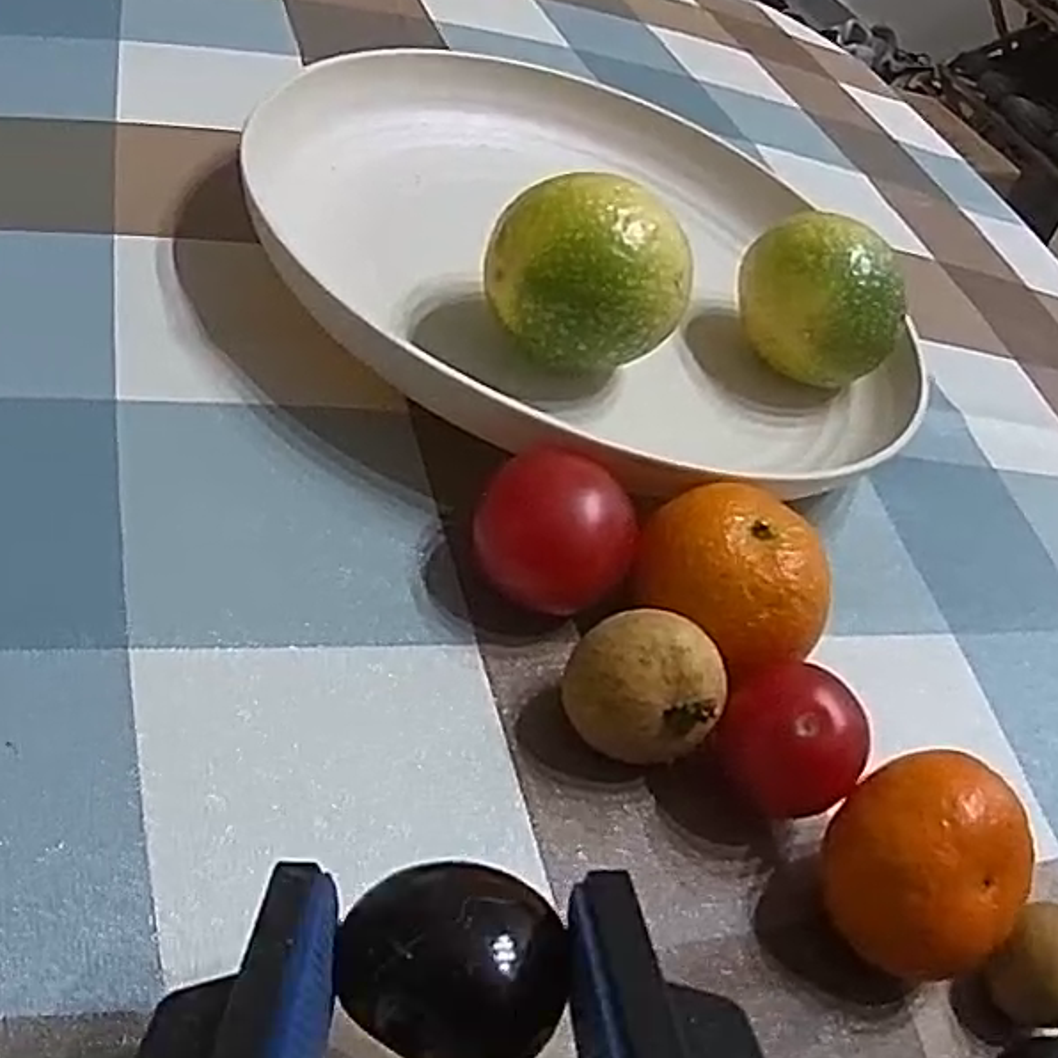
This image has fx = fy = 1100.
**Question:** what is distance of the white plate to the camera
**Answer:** ~14.7 inches

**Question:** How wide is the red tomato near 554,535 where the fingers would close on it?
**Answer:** ~1.5 inches

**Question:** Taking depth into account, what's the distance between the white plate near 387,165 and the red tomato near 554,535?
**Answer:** ~7.8 inches

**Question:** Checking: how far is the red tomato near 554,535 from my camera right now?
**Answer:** ~9.7 inches

